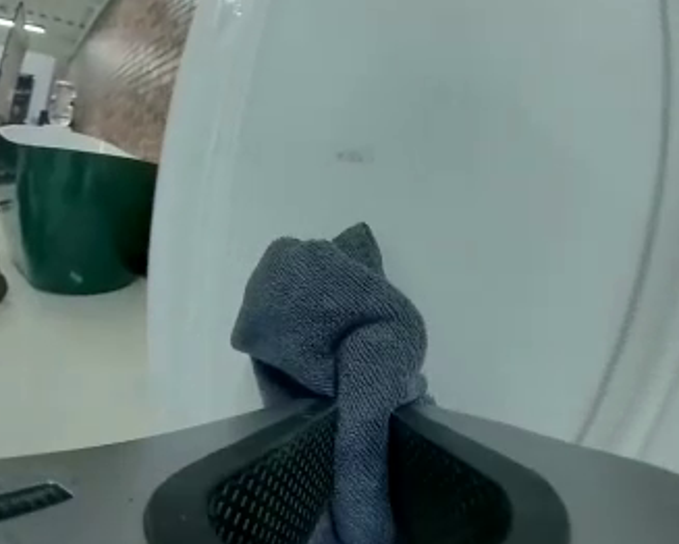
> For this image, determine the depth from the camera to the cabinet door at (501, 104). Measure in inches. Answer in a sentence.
From where the picture was taken, the cabinet door at (501, 104) is about 3.4 inches away.
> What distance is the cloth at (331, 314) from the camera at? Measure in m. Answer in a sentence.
The estimated depth of the cloth at (331, 314) from the camera is 0.105 metres.
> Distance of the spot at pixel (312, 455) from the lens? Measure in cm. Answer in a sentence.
The camera sees the spot at pixel (312, 455) at a depth of 8.7 centimetres.
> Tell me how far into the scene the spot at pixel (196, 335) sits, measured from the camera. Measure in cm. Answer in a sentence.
Relative to the camera, the spot at pixel (196, 335) sits at a depth of 21.2 centimetres.
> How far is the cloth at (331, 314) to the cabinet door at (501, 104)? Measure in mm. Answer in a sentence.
The direct distance between the cloth at (331, 314) and the cabinet door at (501, 104) works out to 91 millimetres.
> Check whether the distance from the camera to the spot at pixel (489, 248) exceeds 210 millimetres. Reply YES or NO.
NO
